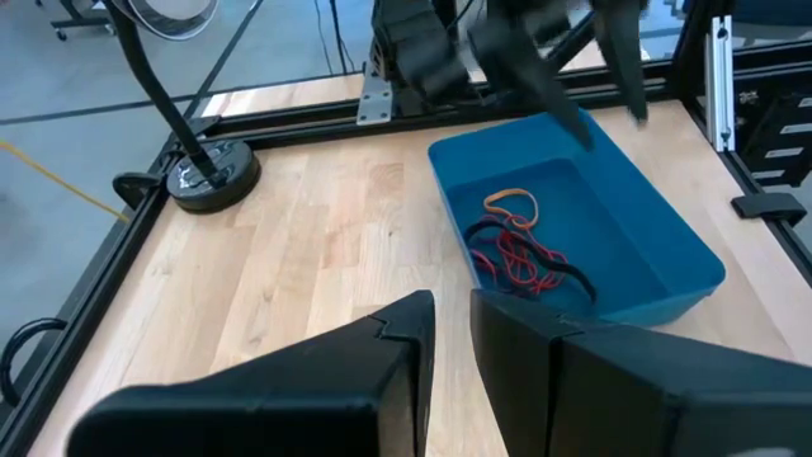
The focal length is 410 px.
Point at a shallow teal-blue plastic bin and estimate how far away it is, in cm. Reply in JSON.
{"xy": [610, 222], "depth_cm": 43.6}
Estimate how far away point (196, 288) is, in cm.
47.0
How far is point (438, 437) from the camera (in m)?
0.331
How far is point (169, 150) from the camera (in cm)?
61.8
